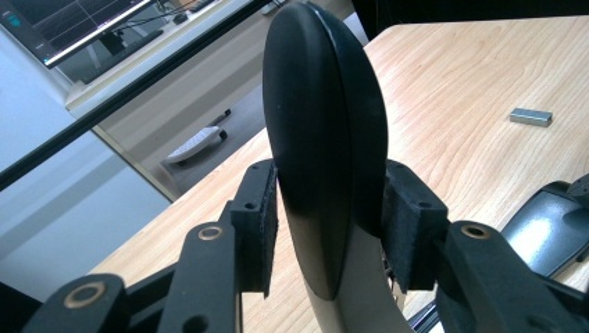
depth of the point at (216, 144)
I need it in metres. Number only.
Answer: 2.0
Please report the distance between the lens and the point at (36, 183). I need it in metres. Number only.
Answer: 1.2
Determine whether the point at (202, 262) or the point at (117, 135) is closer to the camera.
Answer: point at (202, 262)
